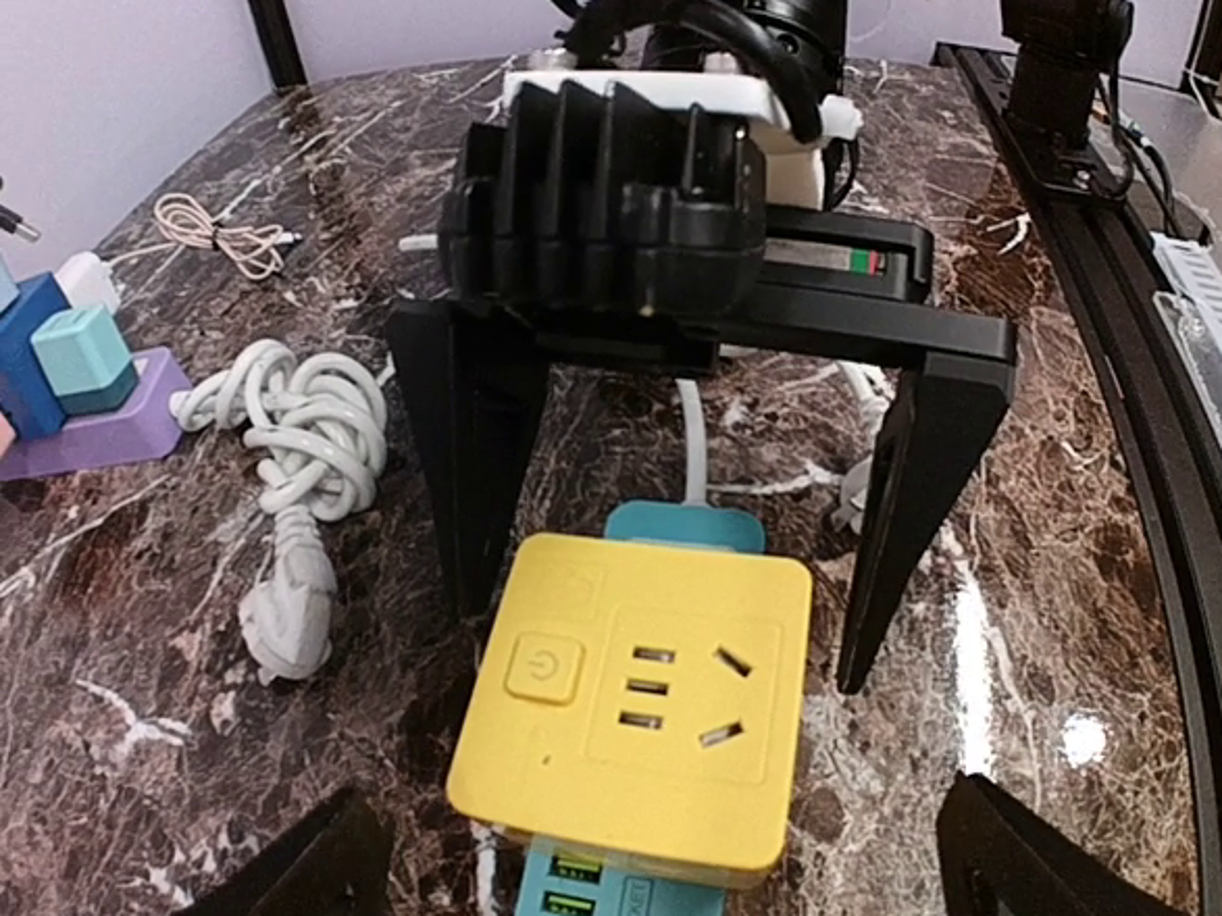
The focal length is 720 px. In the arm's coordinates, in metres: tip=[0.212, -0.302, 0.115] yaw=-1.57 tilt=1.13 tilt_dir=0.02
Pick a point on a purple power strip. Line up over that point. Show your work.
Purple power strip: pixel (140, 431)
Going straight down, the gripper lands at: (670, 845)
Offset right in the picture ≈ -0.247 m
Offset up in the picture ≈ 0.169 m
Picture right, in the arm's axes = (cos(yaw), sin(yaw)) = (cos(-1.57), sin(-1.57)) = (0.001, -1.000)
Picture up, in the arm's axes = (-sin(yaw), cos(yaw)) = (1.000, 0.001)
Move = offset right · picture right + offset up · picture up = -0.247 · (0.001, -1.000) + 0.169 · (1.000, 0.001) = (0.169, 0.247) m
Goal = tip + move = (0.212, -0.302) + (0.169, 0.247) = (0.381, -0.055) m
Distance to move = √(0.169² + 0.247²) = 0.299 m
Lined up before the move (within 0.02 m)? 0.299 ≥ 0.02, so no
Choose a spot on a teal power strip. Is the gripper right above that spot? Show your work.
Teal power strip: pixel (575, 904)
Going straight down, the gripper lands at: (670, 845)
Offset right in the picture ≈ -0.025 m
Offset up in the picture ≈ -0.006 m
Picture right, in the arm's axes = (cos(yaw), sin(yaw)) = (cos(-1.57), sin(-1.57)) = (0.001, -1.000)
Picture up, in the arm's axes = (-sin(yaw), cos(yaw)) = (1.000, 0.001)
Move = offset right · picture right + offset up · picture up = -0.025 · (0.001, -1.000) + (-0.006) · (1.000, 0.001) = (-0.006, 0.025) m
Goal = tip + move = (0.212, -0.302) + (-0.006, 0.025) = (0.206, -0.277) m
Distance to move = √((-0.006)² + 0.025²) = 0.026 m
Lined up (within 0.02 m)? 0.026 ≥ 0.02, so no
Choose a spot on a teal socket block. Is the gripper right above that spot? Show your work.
Teal socket block: pixel (80, 348)
Going straight down, the gripper lands at: (670, 845)
Offset right in the picture ≈ -0.255 m
Offset up in the picture ≈ 0.174 m
Picture right, in the arm's axes = (cos(yaw), sin(yaw)) = (cos(-1.57), sin(-1.57)) = (0.001, -1.000)
Picture up, in the arm's axes = (-sin(yaw), cos(yaw)) = (1.000, 0.001)
Move = offset right · picture right + offset up · picture up = -0.255 · (0.001, -1.000) + 0.174 · (1.000, 0.001) = (0.174, 0.255) m
Goal = tip + move = (0.212, -0.302) + (0.174, 0.255) = (0.386, -0.047) m
Distance to move = √(0.174² + 0.255²) = 0.309 m
Lined up (within 0.02 m)? 0.309 ≥ 0.02, so no
